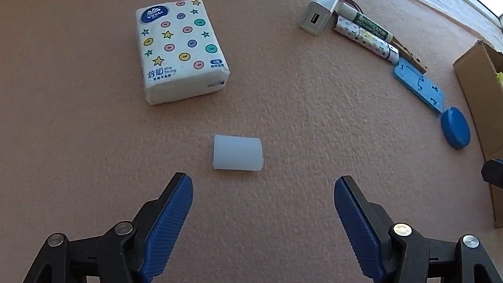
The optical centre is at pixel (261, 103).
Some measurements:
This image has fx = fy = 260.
> Give the 3D coordinates of the tissue pack relative to the camera origin, in inches, with the axis convention x right, y down, z forward.
(-2.1, -1.5, 6.1)
